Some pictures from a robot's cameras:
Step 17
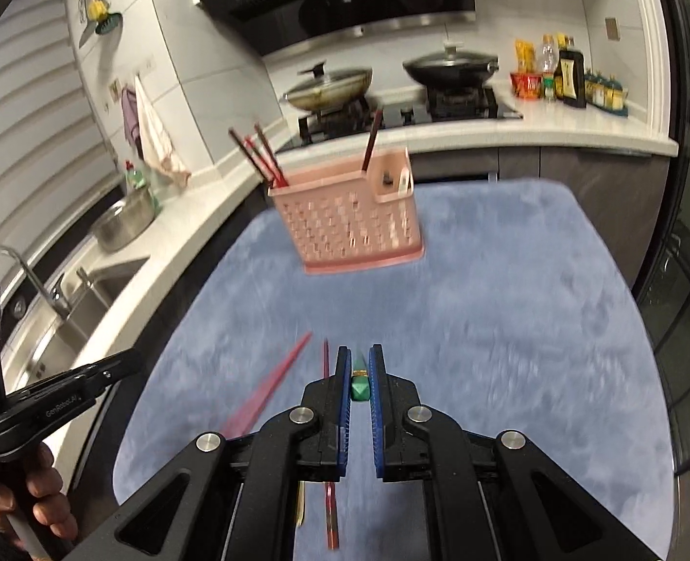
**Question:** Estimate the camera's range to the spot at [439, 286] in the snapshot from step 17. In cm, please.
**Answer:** 37.0 centimetres.

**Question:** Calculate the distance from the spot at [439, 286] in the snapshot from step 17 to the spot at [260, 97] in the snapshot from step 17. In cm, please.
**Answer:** 114.0 centimetres.

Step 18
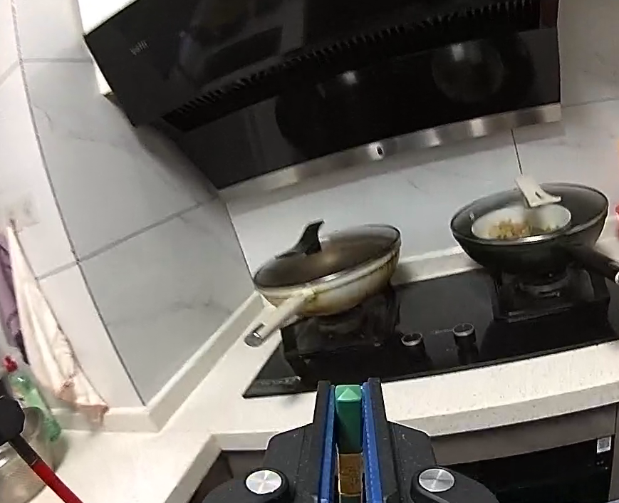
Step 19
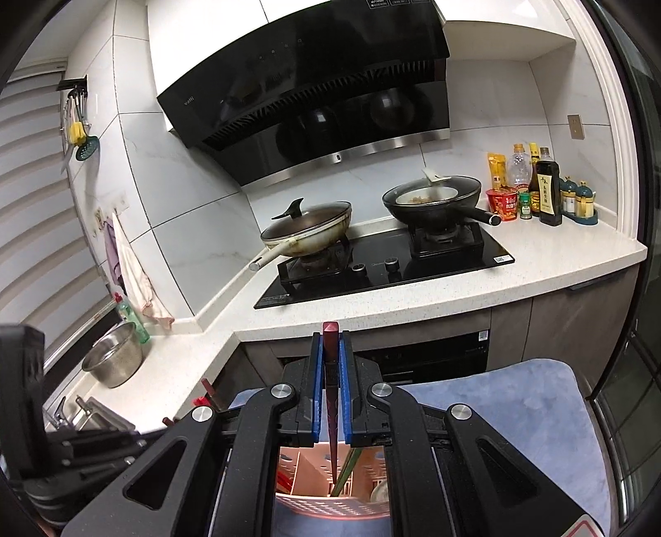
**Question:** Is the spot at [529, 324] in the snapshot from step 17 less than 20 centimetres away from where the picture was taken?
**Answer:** No.

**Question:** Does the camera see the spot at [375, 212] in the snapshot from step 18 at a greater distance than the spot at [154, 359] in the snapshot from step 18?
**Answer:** Yes.

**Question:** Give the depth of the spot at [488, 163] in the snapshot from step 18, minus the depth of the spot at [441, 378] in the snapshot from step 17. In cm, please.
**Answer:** 72.5 centimetres.

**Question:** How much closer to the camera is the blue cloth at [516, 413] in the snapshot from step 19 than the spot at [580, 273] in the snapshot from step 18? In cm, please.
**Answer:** 48.0 centimetres.

